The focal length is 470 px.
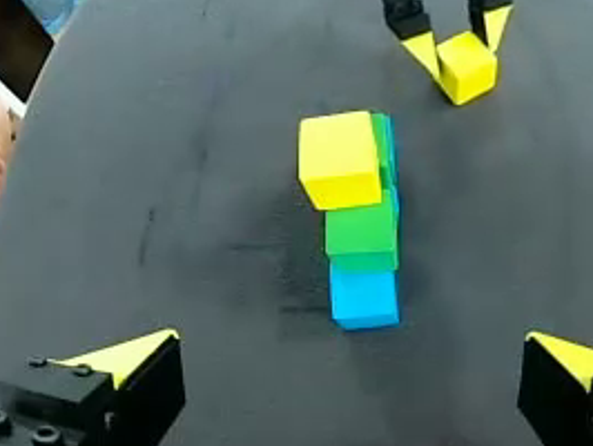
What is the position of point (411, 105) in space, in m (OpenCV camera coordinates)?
(0.074, -0.075, 0.290)

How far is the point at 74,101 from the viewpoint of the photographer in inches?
15.08

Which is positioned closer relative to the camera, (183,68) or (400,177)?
(400,177)

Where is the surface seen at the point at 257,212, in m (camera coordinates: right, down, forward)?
(-0.024, -0.006, 0.290)

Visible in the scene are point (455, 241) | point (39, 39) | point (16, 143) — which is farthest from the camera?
point (39, 39)

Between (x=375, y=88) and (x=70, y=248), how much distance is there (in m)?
0.25

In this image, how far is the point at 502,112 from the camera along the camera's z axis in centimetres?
27.1

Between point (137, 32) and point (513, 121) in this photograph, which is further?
point (137, 32)

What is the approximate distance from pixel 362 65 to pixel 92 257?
23.4 centimetres

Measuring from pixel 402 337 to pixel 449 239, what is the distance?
6.1 centimetres

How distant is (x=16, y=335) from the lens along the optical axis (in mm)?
304

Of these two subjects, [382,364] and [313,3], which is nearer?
[382,364]

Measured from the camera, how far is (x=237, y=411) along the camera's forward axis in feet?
0.81

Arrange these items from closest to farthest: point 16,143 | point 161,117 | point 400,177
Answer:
point 400,177 → point 161,117 → point 16,143

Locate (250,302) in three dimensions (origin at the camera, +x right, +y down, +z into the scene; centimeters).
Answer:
(-2.7, 4.6, 26.8)

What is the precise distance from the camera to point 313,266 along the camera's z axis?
267 mm

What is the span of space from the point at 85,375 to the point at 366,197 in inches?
5.51

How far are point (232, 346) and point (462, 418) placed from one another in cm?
13.0

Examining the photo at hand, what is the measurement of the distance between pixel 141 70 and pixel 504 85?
29.1 centimetres

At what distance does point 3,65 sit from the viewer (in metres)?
1.64

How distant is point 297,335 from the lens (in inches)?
9.99

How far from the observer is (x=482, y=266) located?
0.788 ft

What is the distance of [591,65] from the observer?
26.5 cm
